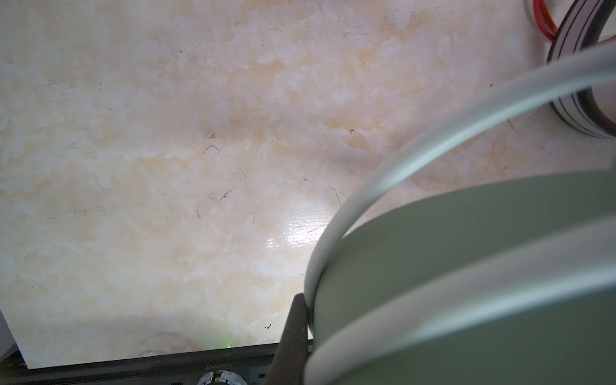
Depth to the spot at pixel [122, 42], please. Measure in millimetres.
197 millimetres
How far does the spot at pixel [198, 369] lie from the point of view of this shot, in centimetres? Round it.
28 centimetres
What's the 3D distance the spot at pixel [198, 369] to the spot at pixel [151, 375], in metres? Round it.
0.06 metres
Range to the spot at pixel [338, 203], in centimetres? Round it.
23 centimetres
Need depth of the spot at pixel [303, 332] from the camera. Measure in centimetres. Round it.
7 centimetres
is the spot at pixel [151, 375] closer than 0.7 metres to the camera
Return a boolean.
true
